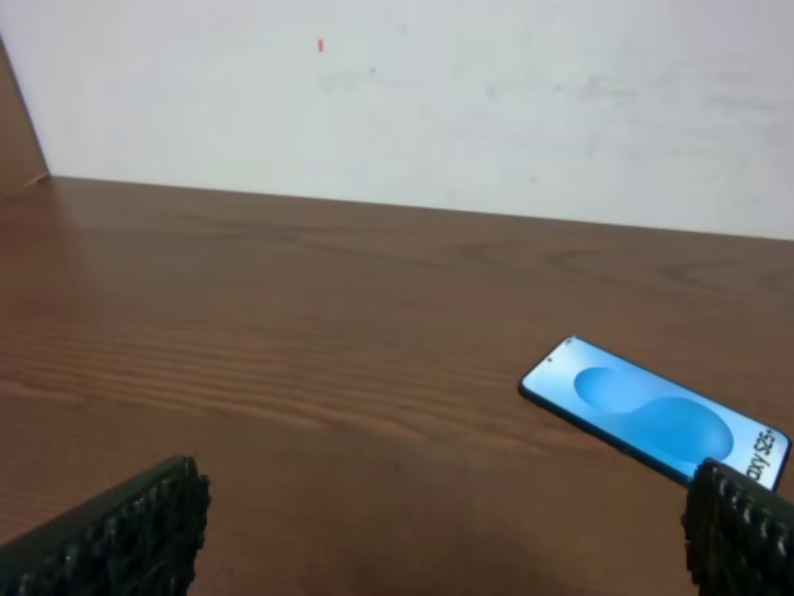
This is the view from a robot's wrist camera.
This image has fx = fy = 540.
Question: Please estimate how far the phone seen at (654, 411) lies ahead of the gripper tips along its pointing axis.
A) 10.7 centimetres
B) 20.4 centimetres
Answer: B

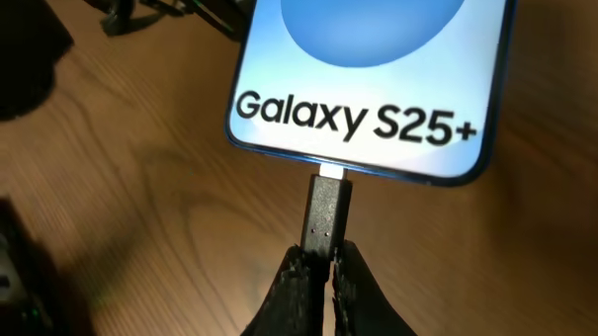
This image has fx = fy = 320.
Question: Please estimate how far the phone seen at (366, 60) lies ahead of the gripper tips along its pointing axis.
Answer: 0.7 centimetres.

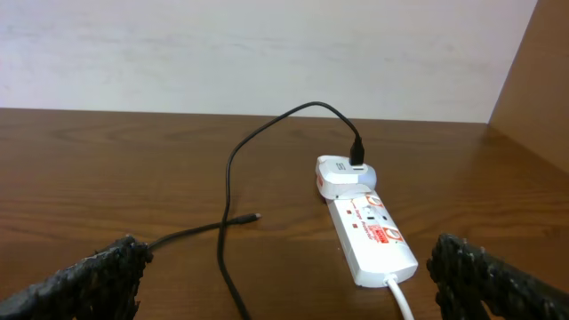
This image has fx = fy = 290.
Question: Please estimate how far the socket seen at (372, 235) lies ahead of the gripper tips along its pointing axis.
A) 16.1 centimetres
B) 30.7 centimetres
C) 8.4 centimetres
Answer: A

